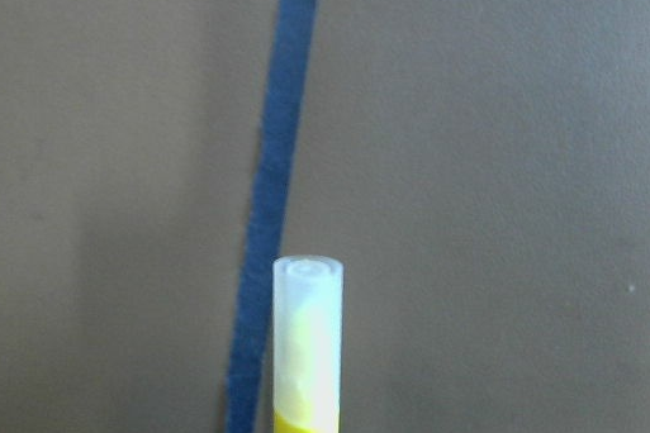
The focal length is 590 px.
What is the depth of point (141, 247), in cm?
16.4
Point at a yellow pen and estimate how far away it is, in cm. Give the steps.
Position in the image: (307, 288)
Edges: (274, 366), (340, 366)
Size in pixels = 340 − 274 = 66 px
True size ≈ 1.4 cm
Depth = focal length × true size / size in pixels = 590 × 1.4 / 66 = 12.5 cm
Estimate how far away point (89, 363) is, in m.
0.168
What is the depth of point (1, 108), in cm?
15.9
